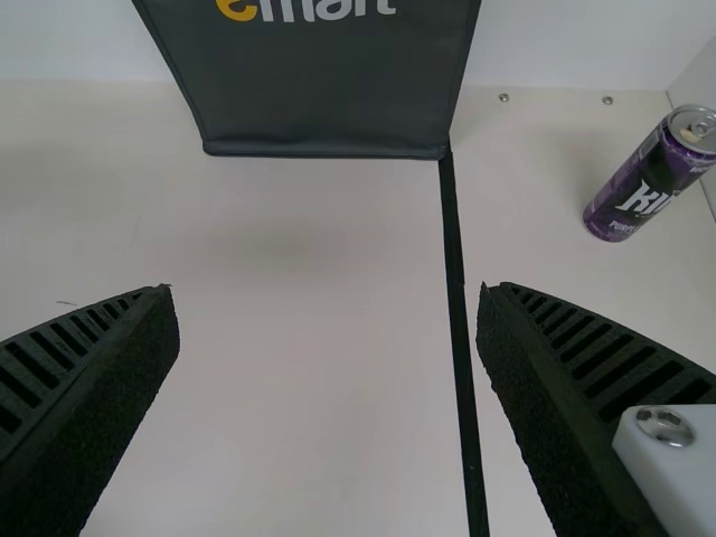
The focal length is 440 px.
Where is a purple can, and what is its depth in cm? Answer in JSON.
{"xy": [677, 153], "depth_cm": 36.8}
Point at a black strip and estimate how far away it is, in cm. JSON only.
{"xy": [449, 192], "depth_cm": 51.9}
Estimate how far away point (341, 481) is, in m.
0.388
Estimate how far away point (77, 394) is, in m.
0.074
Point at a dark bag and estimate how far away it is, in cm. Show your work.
Position in the image: (280, 77)
Endpoints: (176, 79), (461, 79)
Size in pixels = 461 − 176 = 285 px
Actual size ≈ 28.8 cm
Depth = focal length × actual size / size in pixels = 440 × 28.8 / 285 = 44.5 cm
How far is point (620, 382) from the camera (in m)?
0.074
